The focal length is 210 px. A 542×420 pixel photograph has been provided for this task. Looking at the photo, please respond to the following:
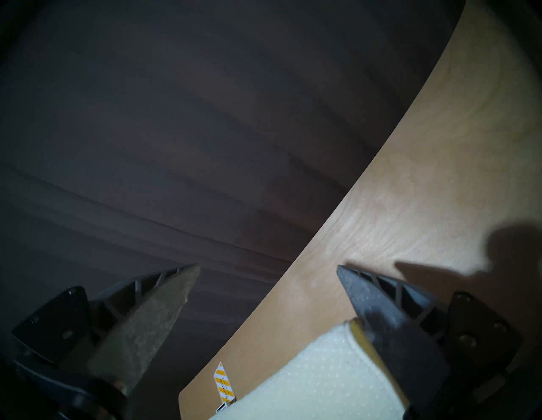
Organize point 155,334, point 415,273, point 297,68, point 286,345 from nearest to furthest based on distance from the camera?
point 155,334, point 415,273, point 286,345, point 297,68

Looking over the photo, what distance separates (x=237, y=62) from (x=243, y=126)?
7.56 inches

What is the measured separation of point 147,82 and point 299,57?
458 mm

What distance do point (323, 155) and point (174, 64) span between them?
60.9 centimetres

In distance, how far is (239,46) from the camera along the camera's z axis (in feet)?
1.741

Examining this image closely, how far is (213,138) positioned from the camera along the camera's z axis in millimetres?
662

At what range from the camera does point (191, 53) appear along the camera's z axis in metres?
0.505

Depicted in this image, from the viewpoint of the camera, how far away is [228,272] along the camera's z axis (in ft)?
3.279

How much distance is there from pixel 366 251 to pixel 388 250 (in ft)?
0.074

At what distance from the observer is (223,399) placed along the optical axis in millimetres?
285

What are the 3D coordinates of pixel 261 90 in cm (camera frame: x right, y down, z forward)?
(-2.2, -37.2, 62.3)

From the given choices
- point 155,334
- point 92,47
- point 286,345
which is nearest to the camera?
point 155,334

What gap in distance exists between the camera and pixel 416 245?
162mm

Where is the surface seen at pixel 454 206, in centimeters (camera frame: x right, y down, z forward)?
(15.0, -0.2, 14.5)

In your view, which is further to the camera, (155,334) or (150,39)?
(150,39)

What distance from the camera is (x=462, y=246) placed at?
13.1 centimetres

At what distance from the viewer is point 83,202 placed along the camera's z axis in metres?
0.623

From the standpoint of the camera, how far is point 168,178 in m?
0.684

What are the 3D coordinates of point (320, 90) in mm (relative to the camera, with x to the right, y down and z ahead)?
(181, -409, 679)

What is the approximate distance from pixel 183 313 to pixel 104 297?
119.0cm

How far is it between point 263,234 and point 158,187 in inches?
19.14

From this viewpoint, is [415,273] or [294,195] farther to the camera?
[294,195]
